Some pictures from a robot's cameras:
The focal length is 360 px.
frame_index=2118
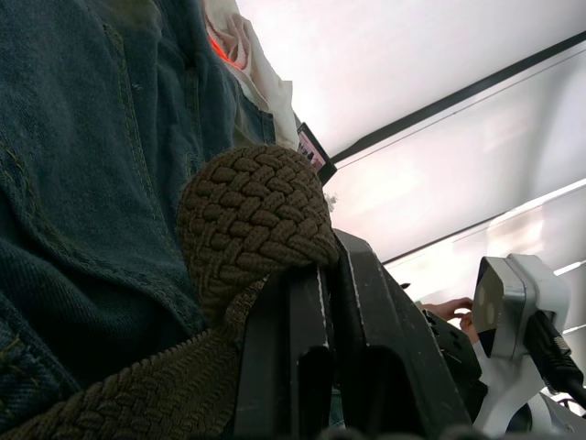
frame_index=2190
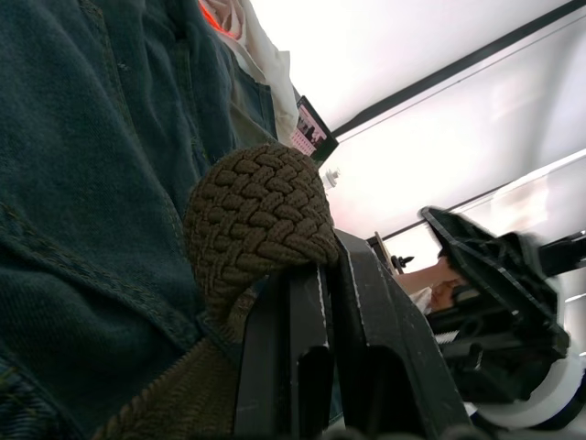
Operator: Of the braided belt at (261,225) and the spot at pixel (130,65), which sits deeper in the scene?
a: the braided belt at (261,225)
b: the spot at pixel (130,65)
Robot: b
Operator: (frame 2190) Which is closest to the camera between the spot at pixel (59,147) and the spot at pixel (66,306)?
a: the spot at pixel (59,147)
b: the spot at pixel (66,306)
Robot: b
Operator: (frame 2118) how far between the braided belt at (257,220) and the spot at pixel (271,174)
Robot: 1.2 centimetres
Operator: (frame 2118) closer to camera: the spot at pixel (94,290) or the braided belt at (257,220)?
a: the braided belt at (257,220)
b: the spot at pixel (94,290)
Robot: a
